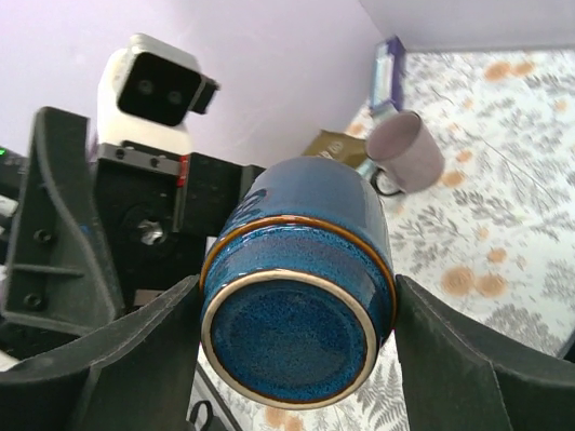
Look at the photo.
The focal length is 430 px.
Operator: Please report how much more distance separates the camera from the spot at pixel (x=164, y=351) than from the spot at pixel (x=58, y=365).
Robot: 1.1 inches
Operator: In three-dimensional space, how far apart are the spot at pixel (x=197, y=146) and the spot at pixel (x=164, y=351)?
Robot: 26.3 inches
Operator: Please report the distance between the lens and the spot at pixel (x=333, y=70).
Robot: 33.0 inches
